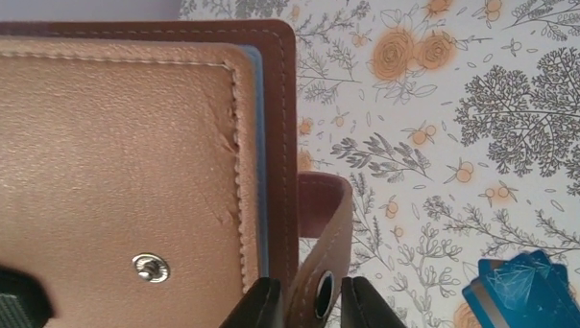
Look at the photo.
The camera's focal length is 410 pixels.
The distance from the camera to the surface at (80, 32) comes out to 8.3 cm.
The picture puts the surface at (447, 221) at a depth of 29.5 cm.
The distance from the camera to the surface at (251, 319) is 7.2 cm.
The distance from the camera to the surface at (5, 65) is 8.3 cm.
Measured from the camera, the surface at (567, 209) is 23.5 cm away.
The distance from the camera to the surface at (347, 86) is 38.2 cm.
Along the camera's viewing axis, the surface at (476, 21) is 28.7 cm out.
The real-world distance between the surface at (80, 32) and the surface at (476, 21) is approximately 28.1 cm.
